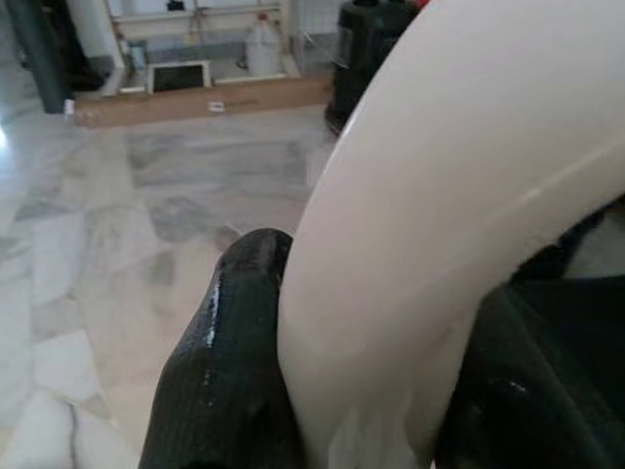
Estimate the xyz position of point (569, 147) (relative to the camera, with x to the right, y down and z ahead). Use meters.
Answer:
(0.035, -0.012, 0.070)

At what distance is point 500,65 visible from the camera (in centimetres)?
7.2

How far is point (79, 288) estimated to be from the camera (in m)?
1.111

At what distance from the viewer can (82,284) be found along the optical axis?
44.19 inches

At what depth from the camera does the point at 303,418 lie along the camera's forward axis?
0.065 metres

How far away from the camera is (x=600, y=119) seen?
0.067 metres

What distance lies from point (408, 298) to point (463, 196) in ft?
0.057

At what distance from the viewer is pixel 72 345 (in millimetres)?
981

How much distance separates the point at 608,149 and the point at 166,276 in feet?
3.746

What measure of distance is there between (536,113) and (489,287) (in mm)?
28

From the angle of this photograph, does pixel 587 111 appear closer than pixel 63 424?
Yes

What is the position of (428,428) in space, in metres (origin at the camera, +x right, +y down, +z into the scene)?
(0.016, 0.026, 0.069)

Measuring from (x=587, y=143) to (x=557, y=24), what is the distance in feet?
0.052

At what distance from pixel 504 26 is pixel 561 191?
0.080 feet

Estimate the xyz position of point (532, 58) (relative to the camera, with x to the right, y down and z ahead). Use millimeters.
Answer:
(29, -24, 69)

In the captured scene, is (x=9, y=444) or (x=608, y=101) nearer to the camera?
(x=608, y=101)

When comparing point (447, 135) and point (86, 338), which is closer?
point (447, 135)

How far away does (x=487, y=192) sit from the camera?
7.5 centimetres

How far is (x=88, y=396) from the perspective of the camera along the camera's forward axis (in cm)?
88.9

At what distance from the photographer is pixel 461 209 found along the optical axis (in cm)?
7.7
